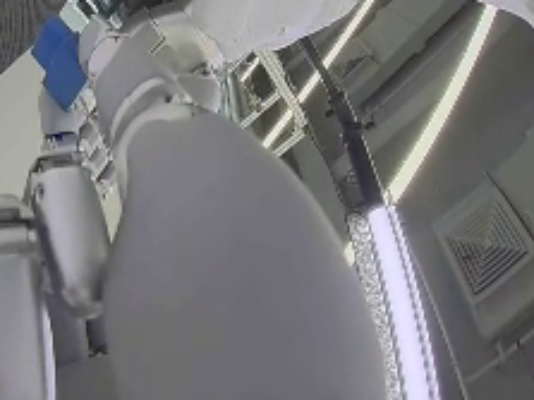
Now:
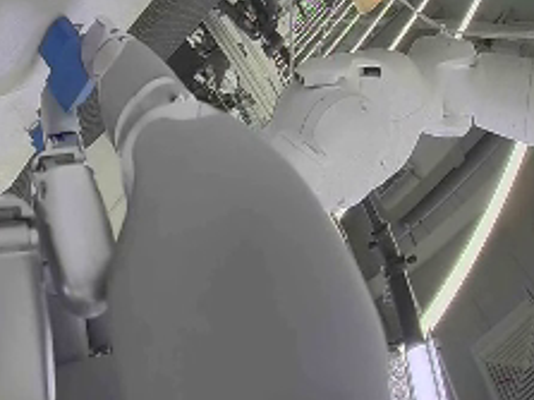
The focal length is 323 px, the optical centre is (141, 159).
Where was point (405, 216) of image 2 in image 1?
[366, 101]
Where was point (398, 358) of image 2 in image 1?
[360, 221]
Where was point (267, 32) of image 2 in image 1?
out of view
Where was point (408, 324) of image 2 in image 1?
[368, 189]
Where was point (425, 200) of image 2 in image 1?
[386, 84]
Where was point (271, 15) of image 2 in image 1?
out of view
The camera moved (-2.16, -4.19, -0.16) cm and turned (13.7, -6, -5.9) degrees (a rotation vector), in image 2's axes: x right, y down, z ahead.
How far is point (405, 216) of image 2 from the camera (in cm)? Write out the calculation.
In image 1: (366, 101)
Lens distortion: too large to triangulate
Estimated depth ≈ 277.4 cm
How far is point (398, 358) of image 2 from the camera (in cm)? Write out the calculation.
In image 1: (360, 221)
Lens distortion: too large to triangulate
Estimated depth ≈ 47.9 cm
